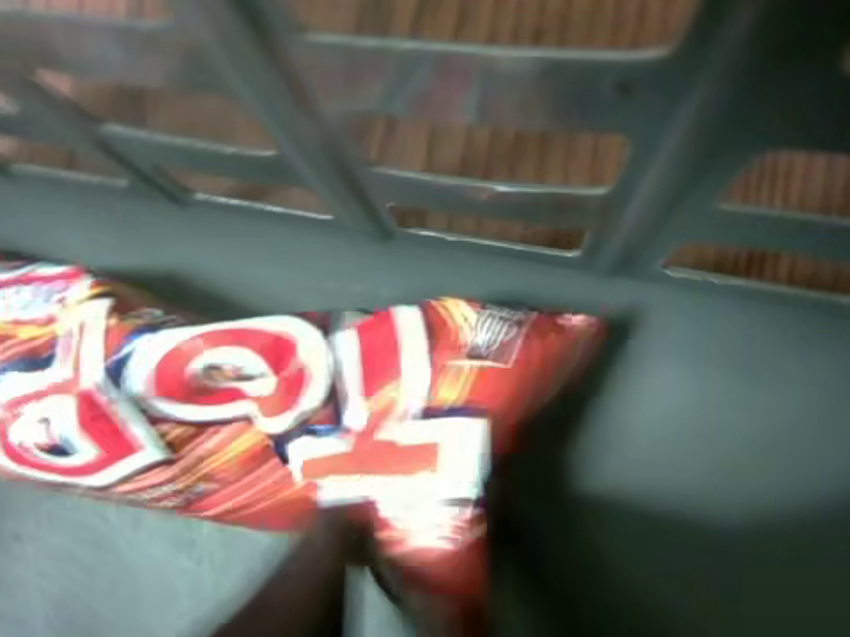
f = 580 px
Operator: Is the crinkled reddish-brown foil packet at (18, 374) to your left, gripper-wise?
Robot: yes
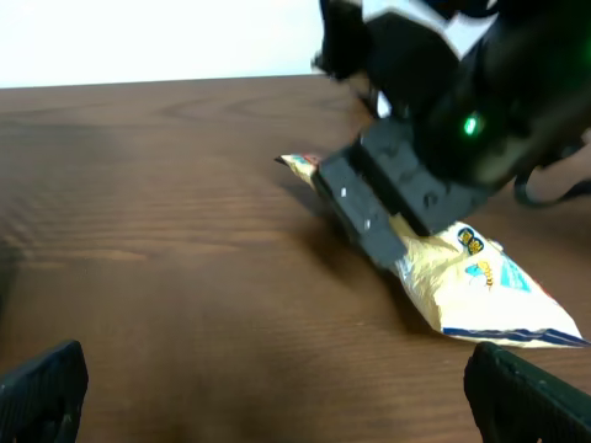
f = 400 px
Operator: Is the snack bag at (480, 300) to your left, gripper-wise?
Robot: no
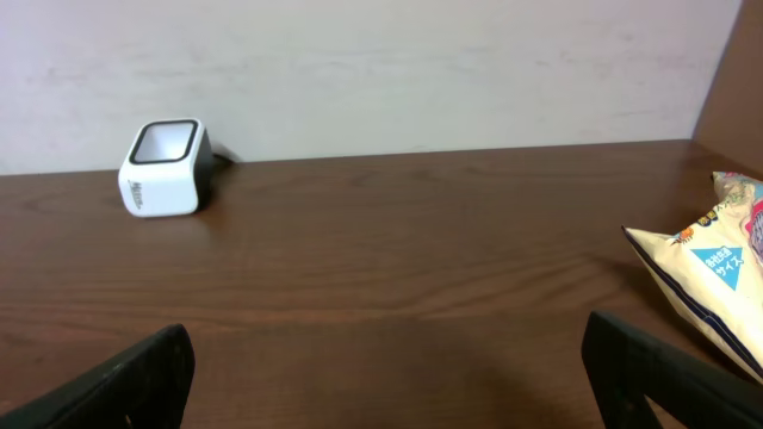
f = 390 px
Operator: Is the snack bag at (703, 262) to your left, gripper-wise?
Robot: no
